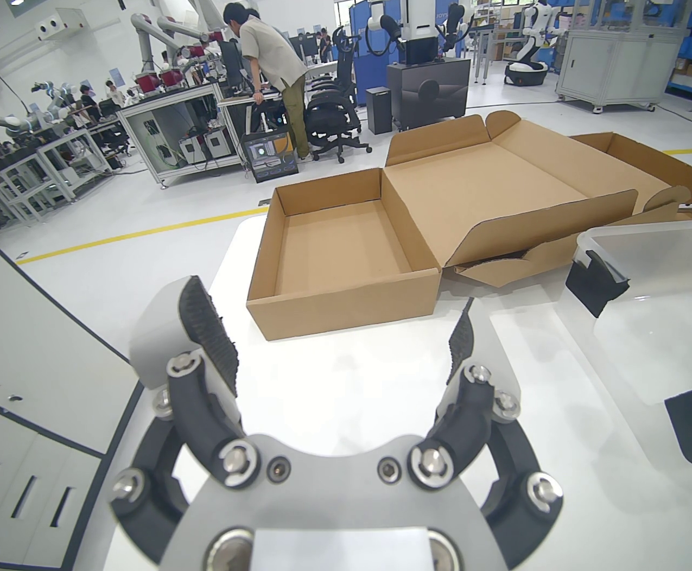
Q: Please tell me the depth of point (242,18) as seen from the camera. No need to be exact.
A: 2.0 m.
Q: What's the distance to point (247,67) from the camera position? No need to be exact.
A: 2.5 m.
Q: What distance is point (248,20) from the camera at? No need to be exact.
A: 2.0 m.
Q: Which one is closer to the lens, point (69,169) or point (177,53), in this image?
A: Point (177,53).
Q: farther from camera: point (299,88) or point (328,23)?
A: Point (328,23).
